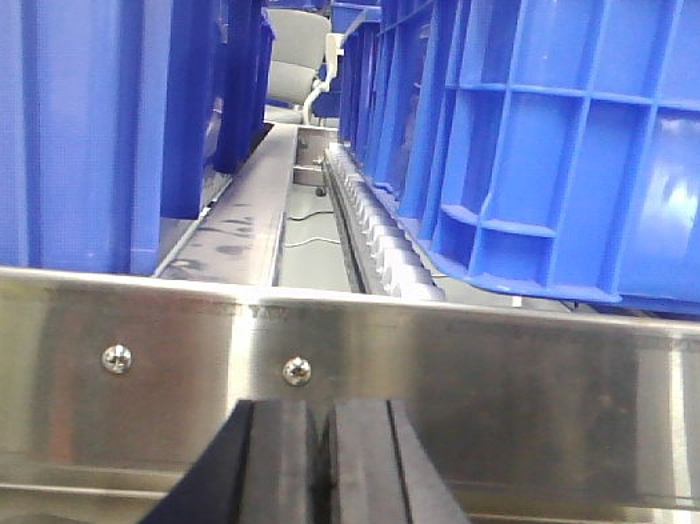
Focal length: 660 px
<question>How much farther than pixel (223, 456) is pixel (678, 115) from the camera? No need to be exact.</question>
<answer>18 cm</answer>
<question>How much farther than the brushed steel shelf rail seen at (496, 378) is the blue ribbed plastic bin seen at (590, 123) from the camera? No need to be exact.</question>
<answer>5 cm</answer>
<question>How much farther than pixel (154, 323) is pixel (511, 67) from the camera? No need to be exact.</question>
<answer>6 cm</answer>
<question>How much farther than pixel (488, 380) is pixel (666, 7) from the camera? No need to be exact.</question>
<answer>4 cm</answer>
